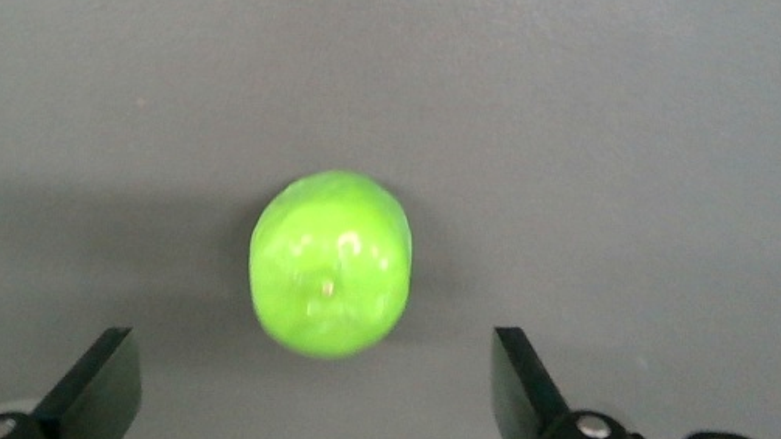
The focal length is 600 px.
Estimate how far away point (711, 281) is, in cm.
30.3
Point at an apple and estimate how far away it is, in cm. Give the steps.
Position in the image: (329, 262)
Edge pixels: (330, 171), (330, 357)
Span in pixels = 357 − 171 = 186 px
Real span ≈ 7.7 cm
Depth = focal length × real span ÷ span in pixels = 600 × 7.7 ÷ 186 = 24.8 cm
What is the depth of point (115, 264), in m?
0.304
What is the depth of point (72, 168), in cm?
29.9
